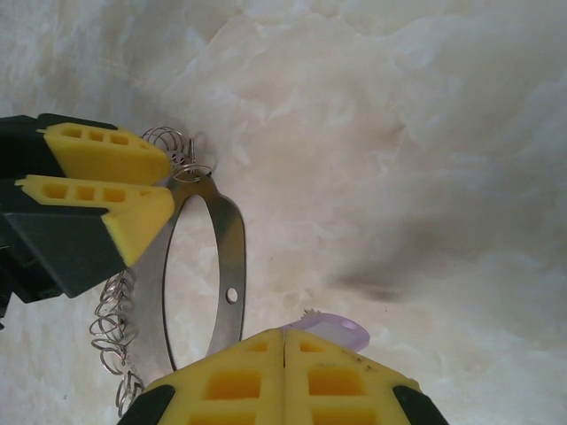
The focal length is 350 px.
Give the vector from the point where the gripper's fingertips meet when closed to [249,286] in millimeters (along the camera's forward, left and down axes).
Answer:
(98, 19, 3)

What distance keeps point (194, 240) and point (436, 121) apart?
0.495 ft

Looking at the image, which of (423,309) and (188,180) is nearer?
(423,309)

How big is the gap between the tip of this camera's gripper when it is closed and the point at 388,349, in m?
0.072

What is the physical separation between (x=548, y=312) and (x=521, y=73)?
0.279 ft

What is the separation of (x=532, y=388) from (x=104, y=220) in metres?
0.175

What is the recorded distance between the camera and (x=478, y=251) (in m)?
0.130

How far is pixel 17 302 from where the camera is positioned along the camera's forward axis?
0.369 m

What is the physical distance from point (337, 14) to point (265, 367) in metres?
0.167

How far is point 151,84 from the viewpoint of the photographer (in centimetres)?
25.7

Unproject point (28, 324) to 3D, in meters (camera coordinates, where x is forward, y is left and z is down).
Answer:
(0.349, 0.258, 0.110)

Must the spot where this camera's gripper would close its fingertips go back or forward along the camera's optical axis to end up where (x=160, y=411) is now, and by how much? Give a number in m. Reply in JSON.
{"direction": "back", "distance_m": 0.037}

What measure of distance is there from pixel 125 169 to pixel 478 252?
0.600ft

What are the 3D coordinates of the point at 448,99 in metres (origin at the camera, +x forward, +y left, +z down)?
(0.140, -0.067, -0.047)

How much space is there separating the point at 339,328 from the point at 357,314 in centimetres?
1.1

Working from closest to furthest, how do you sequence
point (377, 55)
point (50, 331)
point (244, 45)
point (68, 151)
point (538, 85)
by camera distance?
point (538, 85), point (377, 55), point (68, 151), point (244, 45), point (50, 331)

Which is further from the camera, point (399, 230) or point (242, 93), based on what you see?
point (242, 93)

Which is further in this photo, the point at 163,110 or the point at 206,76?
the point at 163,110

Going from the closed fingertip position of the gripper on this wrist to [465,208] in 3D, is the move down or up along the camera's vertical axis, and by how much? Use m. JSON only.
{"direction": "up", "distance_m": 0.038}

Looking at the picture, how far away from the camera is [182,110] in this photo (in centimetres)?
23.4

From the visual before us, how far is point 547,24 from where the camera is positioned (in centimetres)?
12.3

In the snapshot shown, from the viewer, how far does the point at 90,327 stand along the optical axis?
280 mm

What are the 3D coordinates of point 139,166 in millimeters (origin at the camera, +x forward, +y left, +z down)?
(200, 83, -29)

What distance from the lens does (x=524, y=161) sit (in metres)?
0.124

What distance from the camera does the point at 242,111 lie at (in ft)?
0.666

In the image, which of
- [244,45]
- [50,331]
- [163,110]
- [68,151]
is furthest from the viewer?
[50,331]

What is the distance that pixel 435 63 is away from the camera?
143mm
